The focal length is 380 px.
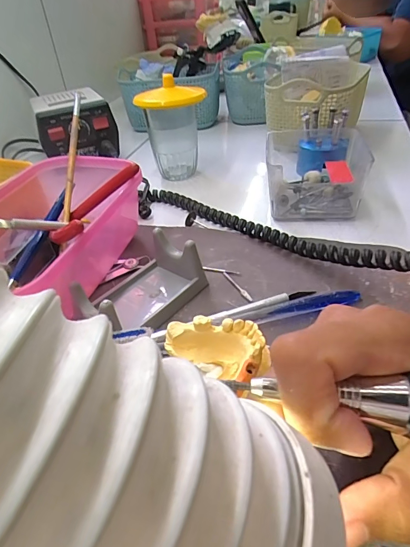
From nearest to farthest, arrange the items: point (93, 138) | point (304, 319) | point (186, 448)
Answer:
point (186, 448)
point (304, 319)
point (93, 138)

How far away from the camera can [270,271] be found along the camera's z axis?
32.4 centimetres

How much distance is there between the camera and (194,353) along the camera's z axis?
23.5 centimetres

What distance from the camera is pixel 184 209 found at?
0.422m

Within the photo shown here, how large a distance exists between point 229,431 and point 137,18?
3.667 feet

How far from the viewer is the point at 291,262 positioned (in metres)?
0.332

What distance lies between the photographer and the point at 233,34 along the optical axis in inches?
23.96

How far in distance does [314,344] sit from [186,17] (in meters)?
1.072

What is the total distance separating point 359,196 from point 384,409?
27.7 centimetres

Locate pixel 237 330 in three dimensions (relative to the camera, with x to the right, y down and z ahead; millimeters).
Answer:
(19, 33, 224)

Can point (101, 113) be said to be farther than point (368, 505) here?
Yes

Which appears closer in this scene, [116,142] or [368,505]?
[368,505]

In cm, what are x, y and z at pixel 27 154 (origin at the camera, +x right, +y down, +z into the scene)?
(-27.7, -18.6, 60.1)

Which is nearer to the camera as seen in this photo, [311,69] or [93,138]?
[311,69]

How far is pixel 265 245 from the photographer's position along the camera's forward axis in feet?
1.161

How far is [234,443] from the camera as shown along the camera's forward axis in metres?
0.076

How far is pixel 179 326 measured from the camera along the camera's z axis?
0.235 meters

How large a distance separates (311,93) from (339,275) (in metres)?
0.284

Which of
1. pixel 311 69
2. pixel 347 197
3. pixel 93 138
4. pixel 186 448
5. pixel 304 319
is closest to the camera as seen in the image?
pixel 186 448

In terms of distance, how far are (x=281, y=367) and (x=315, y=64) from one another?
0.469 metres

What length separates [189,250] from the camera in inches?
11.63

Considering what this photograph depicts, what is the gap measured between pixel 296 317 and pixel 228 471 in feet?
0.699

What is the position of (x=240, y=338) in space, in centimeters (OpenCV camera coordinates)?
(2.0, 3.8, 22.3)
